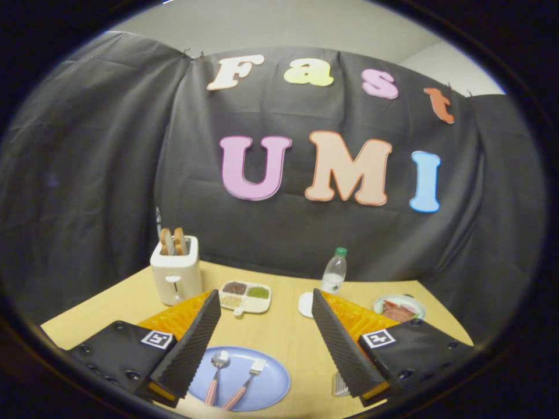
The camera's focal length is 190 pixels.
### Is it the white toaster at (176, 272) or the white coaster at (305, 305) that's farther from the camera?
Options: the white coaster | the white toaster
the white coaster

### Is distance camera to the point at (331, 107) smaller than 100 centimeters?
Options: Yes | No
Yes

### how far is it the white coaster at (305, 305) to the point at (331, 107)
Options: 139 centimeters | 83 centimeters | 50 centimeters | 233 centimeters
83 centimeters

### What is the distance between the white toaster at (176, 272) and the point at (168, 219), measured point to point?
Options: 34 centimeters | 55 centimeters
55 centimeters

